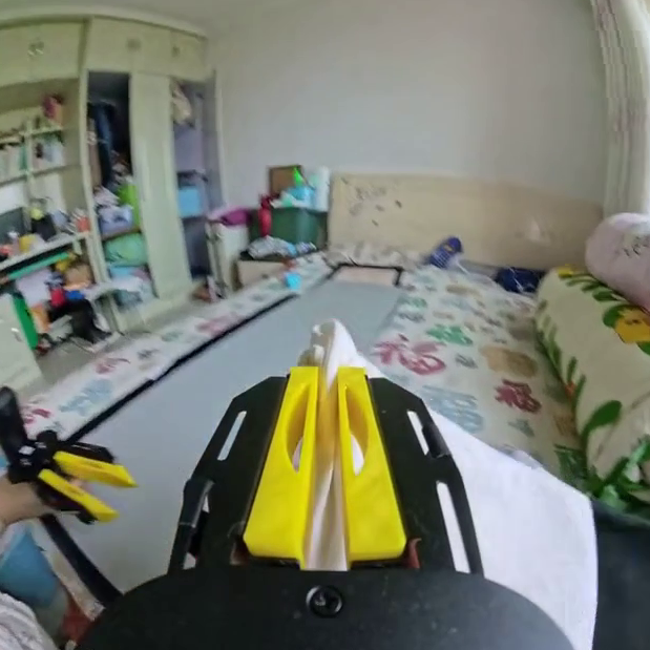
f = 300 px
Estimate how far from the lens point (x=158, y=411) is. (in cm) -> Somewhere near 97 cm.
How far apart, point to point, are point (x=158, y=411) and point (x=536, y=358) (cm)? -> roughly 176 cm
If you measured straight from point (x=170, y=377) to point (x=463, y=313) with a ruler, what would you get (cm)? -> Approximately 172 cm.
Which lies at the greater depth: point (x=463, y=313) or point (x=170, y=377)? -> Point (x=463, y=313) is further away.
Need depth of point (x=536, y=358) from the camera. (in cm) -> About 131 cm from the camera.
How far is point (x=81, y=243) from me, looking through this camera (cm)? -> Somewhere near 295 cm.
